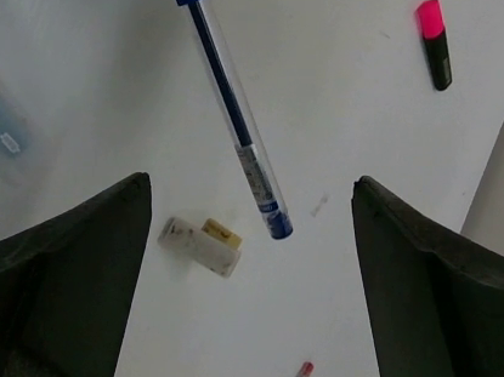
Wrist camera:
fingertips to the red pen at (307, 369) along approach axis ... 4.3 cm
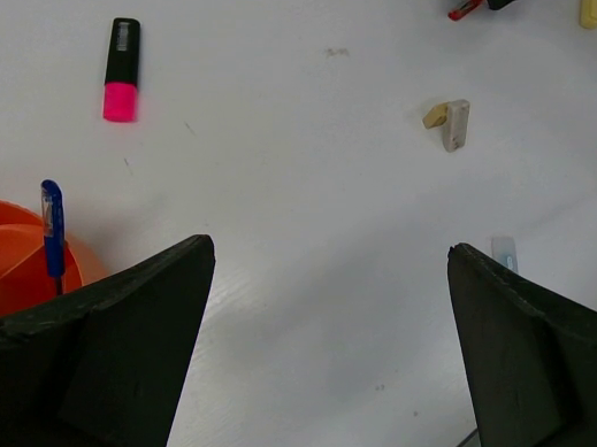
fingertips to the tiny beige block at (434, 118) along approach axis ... 28.0 cm
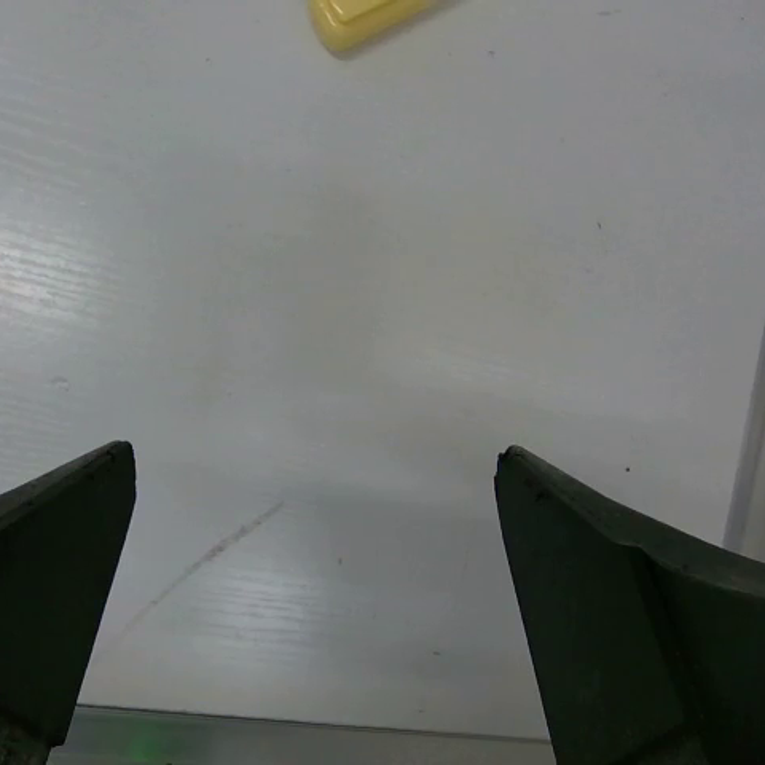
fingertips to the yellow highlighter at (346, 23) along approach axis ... 17.3 cm
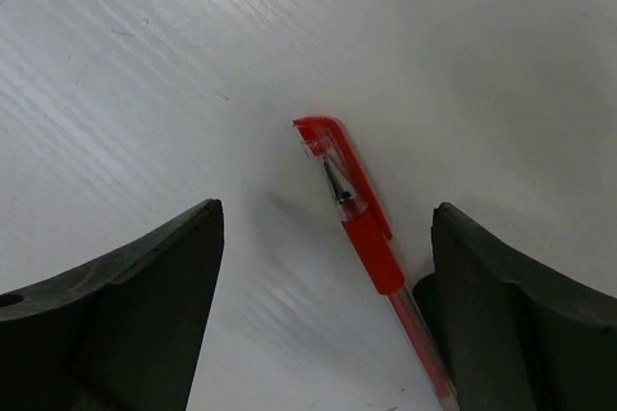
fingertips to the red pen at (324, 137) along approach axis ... 2.3 cm
